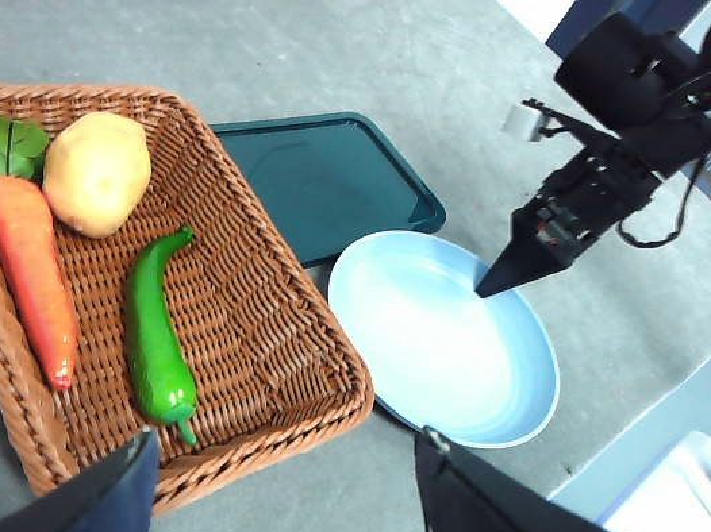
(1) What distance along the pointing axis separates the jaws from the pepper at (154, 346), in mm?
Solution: 201 mm
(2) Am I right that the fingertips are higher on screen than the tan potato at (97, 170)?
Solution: No
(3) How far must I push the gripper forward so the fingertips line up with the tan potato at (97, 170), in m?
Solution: 0.261 m
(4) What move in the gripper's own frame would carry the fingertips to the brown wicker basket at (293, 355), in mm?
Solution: Right by 3 mm, down by 82 mm and forward by 241 mm
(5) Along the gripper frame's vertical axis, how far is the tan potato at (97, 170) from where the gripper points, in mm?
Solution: Up by 29 mm
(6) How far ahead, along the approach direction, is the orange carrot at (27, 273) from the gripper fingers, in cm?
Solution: 20.9 cm
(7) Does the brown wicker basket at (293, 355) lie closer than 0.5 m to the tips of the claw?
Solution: Yes
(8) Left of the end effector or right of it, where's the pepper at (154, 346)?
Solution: Left
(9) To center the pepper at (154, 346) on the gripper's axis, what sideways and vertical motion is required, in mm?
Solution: Left by 74 mm and down by 59 mm
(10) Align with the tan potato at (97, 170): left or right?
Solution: Left
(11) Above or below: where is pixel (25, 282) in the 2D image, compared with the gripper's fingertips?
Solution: Above
